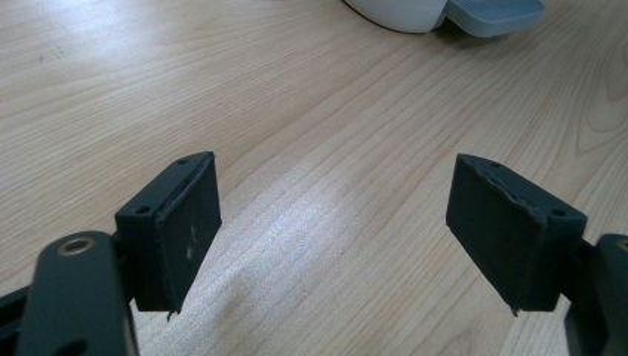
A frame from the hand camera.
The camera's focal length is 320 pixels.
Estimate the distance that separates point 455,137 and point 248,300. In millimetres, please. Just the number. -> 147
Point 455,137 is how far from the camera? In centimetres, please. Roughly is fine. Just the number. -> 19
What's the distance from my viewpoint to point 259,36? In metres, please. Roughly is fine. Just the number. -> 0.22
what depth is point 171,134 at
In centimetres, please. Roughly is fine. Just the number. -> 17
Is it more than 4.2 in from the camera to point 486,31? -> yes
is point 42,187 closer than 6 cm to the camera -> no
